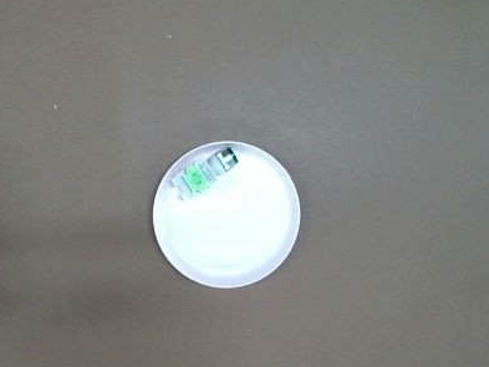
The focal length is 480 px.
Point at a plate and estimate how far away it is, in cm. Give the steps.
Pixel: (227, 235)
Edge pixels: (153, 215), (299, 215)
Apparent span = 299 - 153 = 146 px
Real span ≈ 18.4 cm
Distance = focal length * real span / apparent span = 480 * 18.4 / 146 = 60.5 cm
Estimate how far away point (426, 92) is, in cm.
60.3
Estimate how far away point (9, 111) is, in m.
0.606
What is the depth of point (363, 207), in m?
0.619
